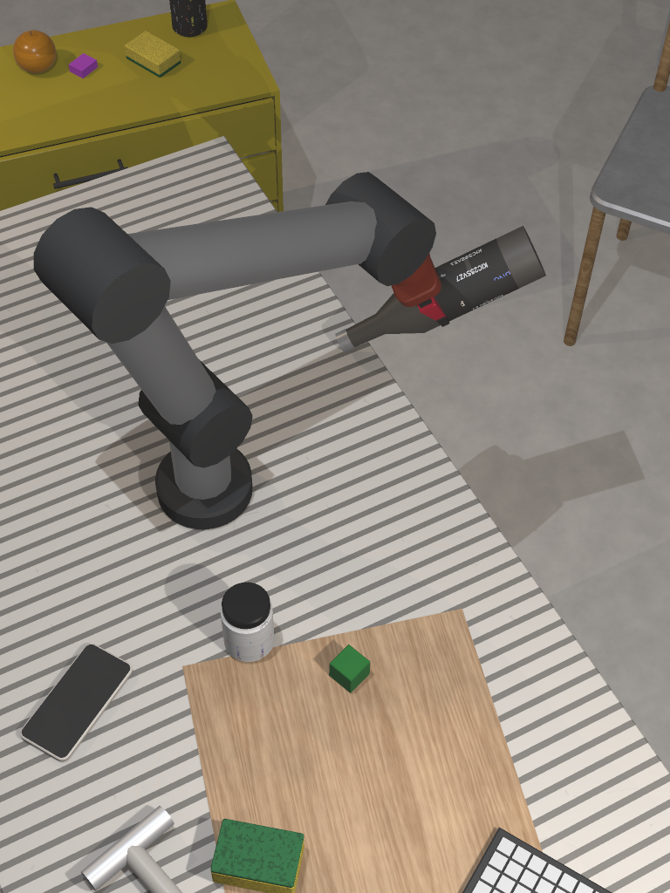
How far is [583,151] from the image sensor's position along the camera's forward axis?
353.0 centimetres

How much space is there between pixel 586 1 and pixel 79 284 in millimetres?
2980

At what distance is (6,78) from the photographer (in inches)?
103.24

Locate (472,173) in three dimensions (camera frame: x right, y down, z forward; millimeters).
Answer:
(354, -704, 3478)

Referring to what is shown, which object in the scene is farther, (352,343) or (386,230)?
(352,343)

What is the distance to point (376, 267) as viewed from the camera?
159.6 centimetres

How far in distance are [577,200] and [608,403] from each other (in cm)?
65.2

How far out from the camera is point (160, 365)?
1484mm

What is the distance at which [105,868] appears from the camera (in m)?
1.474

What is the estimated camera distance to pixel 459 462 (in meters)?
2.940

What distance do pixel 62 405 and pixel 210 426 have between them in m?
0.364

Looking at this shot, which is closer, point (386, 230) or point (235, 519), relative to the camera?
point (386, 230)

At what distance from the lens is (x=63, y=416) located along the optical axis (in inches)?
73.63

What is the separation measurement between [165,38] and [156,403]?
4.505ft

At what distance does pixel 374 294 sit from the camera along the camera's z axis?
10.590 ft

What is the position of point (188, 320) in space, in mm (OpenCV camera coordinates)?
(-214, -184, 1976)

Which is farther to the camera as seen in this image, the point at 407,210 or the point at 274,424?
the point at 274,424
